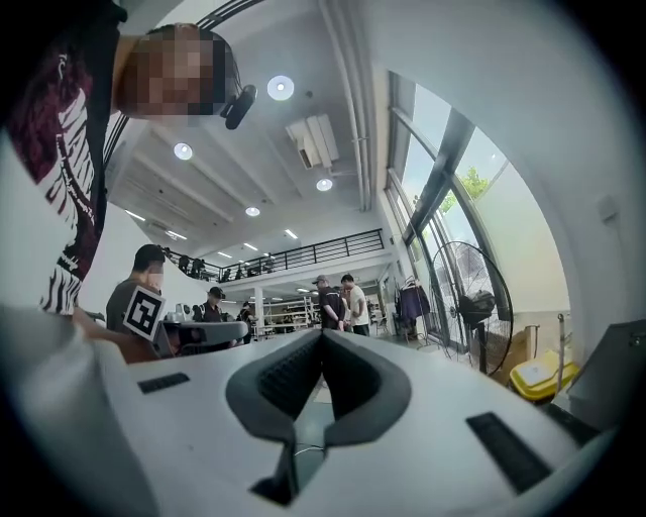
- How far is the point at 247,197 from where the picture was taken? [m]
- ~5.394m
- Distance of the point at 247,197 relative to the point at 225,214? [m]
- ~1.431m
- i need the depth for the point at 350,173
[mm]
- ~4394mm
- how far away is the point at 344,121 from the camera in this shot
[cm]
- ~298.0cm
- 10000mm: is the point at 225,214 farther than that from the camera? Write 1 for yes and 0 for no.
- 0
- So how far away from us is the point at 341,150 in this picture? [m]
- ~3.851m
